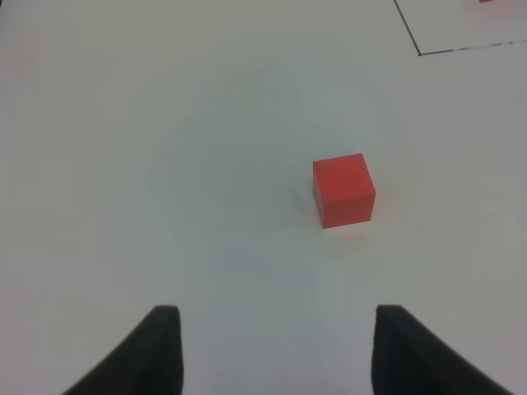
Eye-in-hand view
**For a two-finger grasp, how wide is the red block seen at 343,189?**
It measures about 4.5 centimetres.

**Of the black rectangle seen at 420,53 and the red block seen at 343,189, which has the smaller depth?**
The nearer one is the red block.

